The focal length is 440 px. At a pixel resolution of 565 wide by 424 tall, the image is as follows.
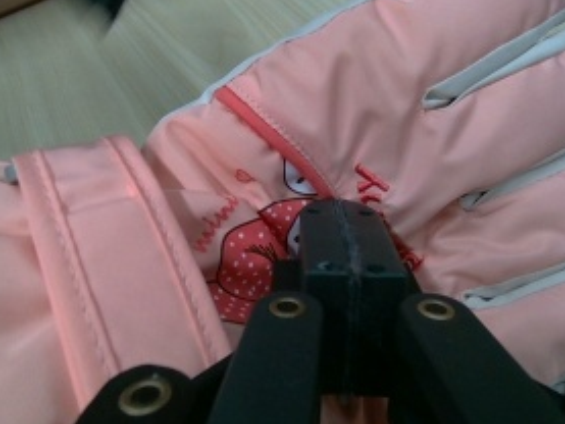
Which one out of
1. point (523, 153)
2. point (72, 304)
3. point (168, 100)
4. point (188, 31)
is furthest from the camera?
point (188, 31)

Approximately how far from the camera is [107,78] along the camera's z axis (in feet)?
0.755

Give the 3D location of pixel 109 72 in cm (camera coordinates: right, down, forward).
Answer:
(-9.1, -7.4, 23.2)

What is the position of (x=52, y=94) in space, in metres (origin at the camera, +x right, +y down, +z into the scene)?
(-0.120, -0.061, 0.231)

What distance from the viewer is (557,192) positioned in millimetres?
106

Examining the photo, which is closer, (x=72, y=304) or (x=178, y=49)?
(x=72, y=304)

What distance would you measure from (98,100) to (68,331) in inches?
6.72

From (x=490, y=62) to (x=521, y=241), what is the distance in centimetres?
4.5

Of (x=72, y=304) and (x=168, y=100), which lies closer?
(x=72, y=304)

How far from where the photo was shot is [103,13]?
11.0 centimetres

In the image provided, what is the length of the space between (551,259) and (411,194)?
0.123 ft

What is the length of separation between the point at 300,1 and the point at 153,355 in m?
0.214

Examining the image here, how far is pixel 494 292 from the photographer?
109 mm

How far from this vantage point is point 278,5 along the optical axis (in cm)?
24.0

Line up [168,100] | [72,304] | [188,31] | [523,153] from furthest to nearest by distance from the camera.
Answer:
1. [188,31]
2. [168,100]
3. [523,153]
4. [72,304]

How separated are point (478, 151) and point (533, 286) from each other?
36 millimetres

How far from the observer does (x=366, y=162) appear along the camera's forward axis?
112 mm

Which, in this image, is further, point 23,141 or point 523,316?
point 23,141

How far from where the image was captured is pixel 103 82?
0.752 feet

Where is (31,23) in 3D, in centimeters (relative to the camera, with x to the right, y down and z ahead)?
(-15.3, -11.5, 26.9)

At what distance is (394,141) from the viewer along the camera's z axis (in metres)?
0.110

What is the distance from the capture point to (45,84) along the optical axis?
23.6 cm
